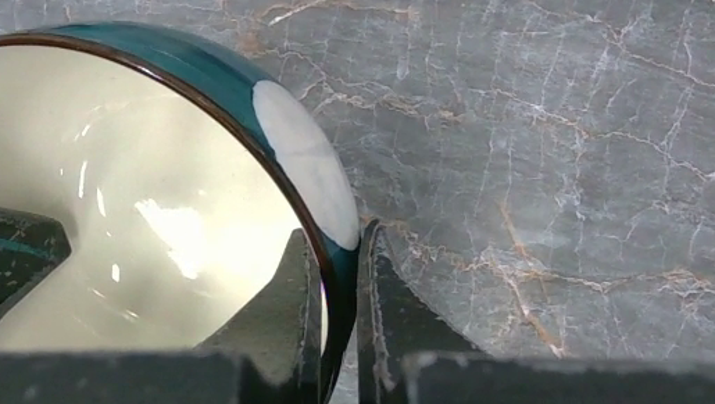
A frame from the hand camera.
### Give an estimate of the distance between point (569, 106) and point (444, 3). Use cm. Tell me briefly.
Straight line: 6.3 centimetres.

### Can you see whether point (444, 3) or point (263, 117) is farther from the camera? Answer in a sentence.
Point (444, 3) is more distant.

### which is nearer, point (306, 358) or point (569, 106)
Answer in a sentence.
That would be point (306, 358).

